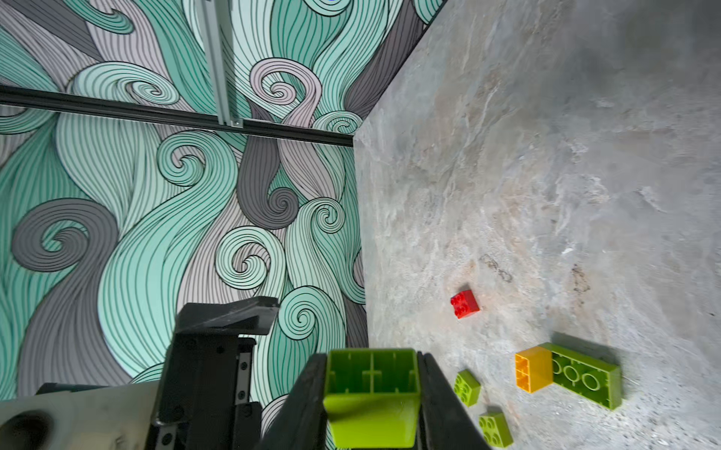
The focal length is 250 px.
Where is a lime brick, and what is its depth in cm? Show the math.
Pixel: (372, 394)
Endpoints: (324, 398), (420, 398)
Size in the image = 420 - 324 = 96 px
Real size ~ 2.9 cm
Distance = focal length * real size / size in the image = 250 * 2.9 / 96 = 7.6 cm
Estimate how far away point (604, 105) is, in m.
0.24
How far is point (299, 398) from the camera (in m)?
0.07
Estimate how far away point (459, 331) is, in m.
0.41
